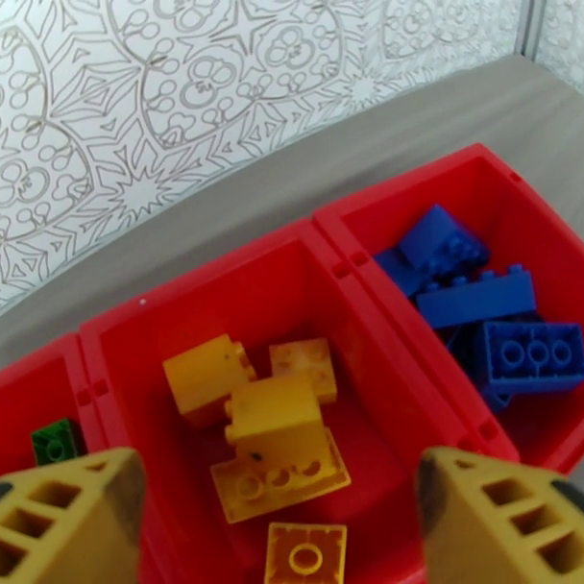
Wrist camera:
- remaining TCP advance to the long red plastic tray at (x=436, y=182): 14 cm
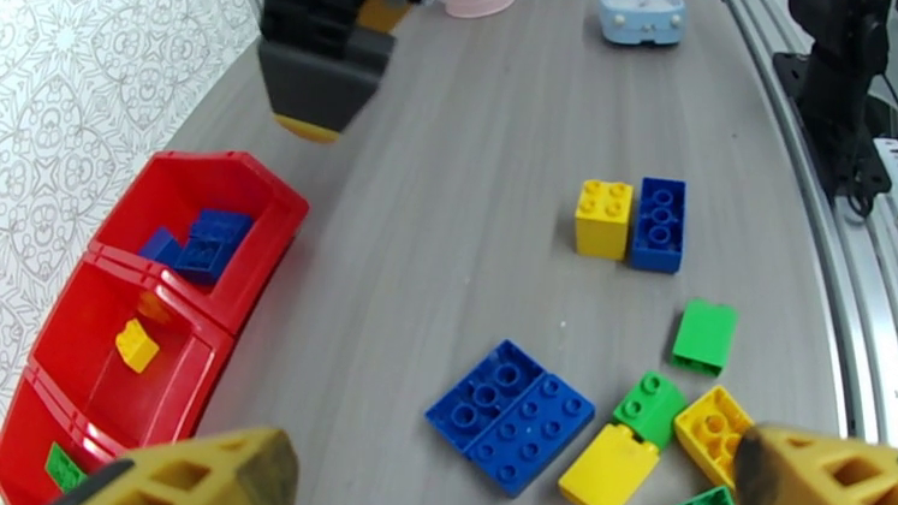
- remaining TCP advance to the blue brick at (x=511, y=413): 12 cm
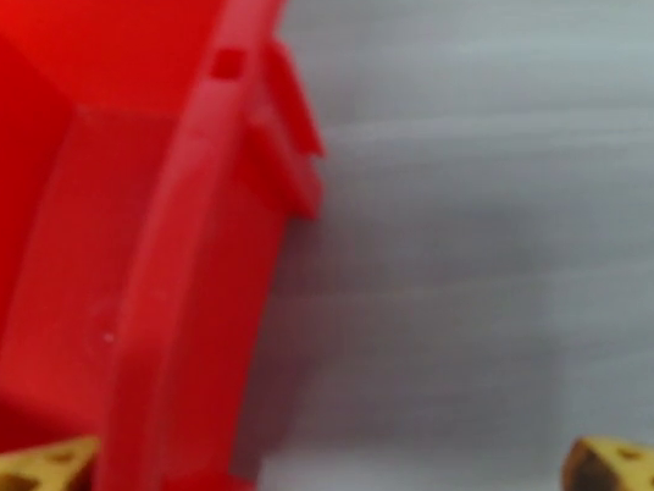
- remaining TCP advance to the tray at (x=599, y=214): 7 cm
